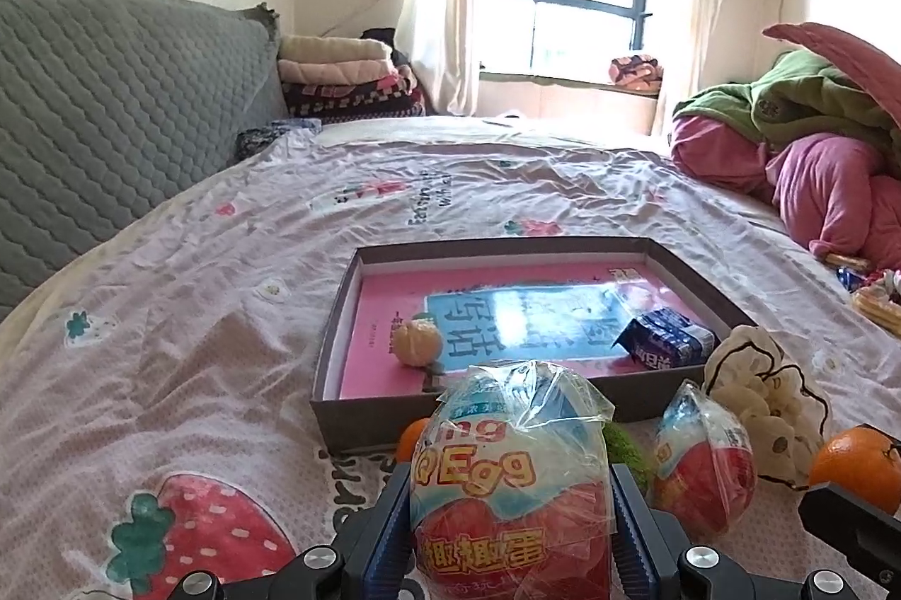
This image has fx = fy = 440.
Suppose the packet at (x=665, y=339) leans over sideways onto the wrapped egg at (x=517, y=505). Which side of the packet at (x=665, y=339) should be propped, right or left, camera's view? Left.
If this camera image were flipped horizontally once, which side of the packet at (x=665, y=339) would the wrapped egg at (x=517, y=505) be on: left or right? Right.
